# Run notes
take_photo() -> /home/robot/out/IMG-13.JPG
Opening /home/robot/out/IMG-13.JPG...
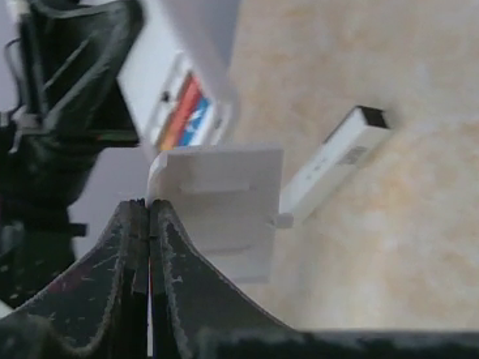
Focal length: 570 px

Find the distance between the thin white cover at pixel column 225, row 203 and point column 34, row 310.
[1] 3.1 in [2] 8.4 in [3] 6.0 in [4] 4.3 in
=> [1]
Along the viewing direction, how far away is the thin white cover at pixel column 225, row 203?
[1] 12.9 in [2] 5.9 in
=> [2]
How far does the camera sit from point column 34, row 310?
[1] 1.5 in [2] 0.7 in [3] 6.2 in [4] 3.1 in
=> [4]
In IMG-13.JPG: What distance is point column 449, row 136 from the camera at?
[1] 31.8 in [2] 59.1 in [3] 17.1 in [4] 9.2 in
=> [3]
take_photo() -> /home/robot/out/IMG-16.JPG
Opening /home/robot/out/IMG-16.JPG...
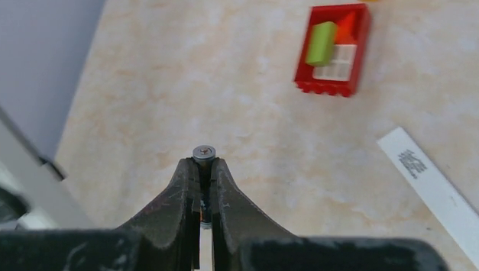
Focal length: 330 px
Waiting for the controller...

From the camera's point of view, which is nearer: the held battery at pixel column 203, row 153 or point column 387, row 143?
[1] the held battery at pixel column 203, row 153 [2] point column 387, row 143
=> [1]
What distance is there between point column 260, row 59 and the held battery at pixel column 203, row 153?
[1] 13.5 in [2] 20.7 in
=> [1]
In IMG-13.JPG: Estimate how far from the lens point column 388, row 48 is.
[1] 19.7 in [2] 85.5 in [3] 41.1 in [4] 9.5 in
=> [1]
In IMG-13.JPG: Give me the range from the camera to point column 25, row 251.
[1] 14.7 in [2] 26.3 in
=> [1]
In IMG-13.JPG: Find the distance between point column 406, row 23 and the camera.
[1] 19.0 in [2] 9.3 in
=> [1]
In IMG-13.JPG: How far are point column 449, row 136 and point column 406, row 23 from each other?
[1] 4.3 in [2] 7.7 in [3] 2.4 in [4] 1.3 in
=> [1]
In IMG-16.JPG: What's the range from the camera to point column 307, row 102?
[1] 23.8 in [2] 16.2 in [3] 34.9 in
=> [2]
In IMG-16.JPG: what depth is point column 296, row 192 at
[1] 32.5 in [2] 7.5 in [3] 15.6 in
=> [3]
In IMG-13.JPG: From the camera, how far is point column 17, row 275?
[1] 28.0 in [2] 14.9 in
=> [2]
